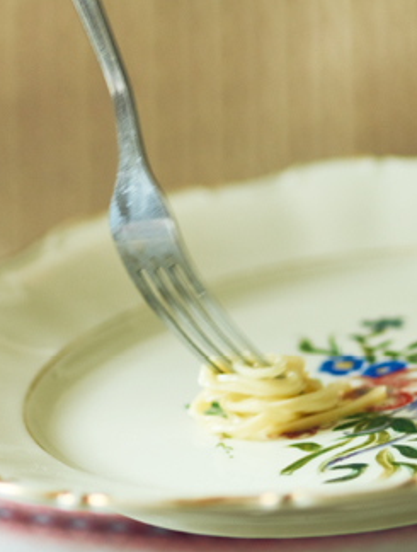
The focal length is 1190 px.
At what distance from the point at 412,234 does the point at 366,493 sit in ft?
0.65

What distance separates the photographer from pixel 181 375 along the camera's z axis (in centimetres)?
34

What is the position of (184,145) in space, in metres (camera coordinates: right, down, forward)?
(-0.01, -0.05, 0.50)

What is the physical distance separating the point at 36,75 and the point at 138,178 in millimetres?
162

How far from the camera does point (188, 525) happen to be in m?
0.25

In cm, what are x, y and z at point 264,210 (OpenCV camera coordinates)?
(2, -2, 42)

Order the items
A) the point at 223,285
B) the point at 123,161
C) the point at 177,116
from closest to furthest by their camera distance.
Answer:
the point at 123,161 < the point at 223,285 < the point at 177,116

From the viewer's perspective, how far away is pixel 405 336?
353 mm

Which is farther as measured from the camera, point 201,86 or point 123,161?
point 201,86

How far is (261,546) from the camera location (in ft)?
1.56

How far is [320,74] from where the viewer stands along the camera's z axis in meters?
0.50

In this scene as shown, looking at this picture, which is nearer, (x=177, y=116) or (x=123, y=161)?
(x=123, y=161)

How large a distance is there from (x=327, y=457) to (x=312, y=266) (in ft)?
0.41

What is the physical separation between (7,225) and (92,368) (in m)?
0.16

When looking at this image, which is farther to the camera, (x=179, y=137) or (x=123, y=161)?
(x=179, y=137)

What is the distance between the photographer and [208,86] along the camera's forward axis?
500 mm

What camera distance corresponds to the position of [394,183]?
0.42 metres

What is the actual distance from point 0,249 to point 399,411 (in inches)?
9.6

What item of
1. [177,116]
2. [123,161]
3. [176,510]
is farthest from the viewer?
[177,116]

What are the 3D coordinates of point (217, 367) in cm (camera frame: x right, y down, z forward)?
(0, 2, 32)

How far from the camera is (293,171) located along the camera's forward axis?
1.41ft

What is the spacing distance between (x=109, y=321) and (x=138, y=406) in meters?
0.05

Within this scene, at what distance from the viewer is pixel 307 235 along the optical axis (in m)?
0.41
